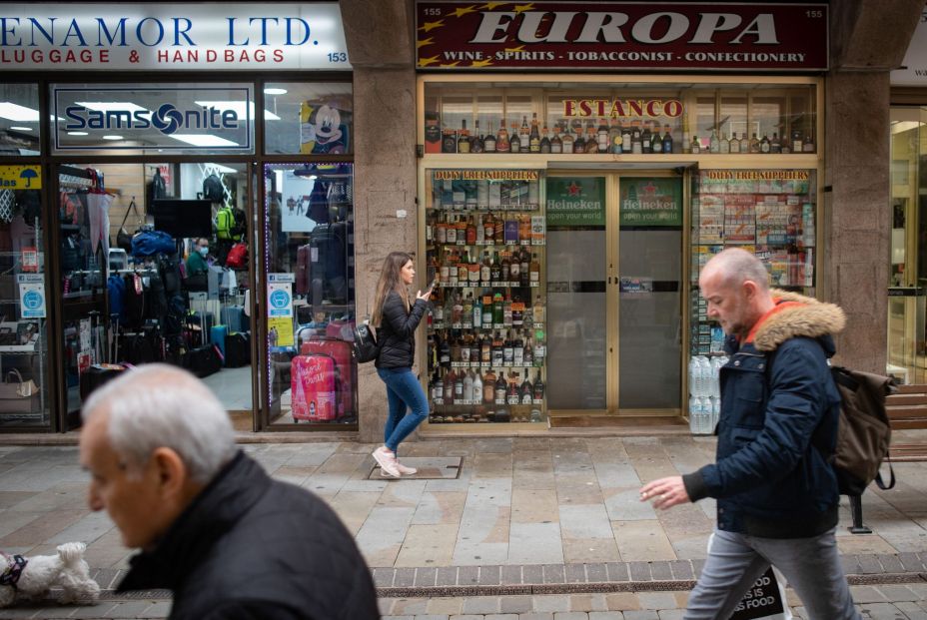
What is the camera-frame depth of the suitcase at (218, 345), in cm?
1017.6
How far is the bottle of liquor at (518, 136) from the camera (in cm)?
918.0
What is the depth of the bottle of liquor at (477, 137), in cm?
914.8
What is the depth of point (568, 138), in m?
9.21
